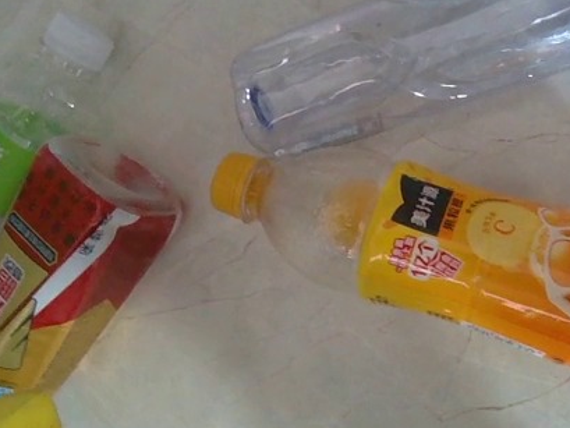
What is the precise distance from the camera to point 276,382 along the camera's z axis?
11.58 inches

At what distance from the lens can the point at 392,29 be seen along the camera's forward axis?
225 mm

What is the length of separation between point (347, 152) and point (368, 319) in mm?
88

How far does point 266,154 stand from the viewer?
25.6 cm

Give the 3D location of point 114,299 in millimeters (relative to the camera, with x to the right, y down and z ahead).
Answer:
(-91, 46, 301)

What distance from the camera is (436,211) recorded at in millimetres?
208

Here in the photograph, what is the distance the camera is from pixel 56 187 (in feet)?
0.856

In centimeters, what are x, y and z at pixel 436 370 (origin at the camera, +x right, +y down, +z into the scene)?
(7.4, 7.6, 26.3)

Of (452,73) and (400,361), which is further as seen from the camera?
(400,361)

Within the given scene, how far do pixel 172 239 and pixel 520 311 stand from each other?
0.194 meters

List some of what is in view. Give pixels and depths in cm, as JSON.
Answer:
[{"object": "red-labelled bottle", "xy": [50, 265], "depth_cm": 26.3}]

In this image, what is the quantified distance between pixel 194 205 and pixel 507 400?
0.190 metres

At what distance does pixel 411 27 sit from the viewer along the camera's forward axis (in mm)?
222

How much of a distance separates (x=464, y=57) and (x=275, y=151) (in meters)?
0.092

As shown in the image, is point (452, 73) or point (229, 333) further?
point (229, 333)

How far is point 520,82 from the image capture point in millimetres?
223

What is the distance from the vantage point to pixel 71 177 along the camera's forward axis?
0.258 m

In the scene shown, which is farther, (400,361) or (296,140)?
(400,361)
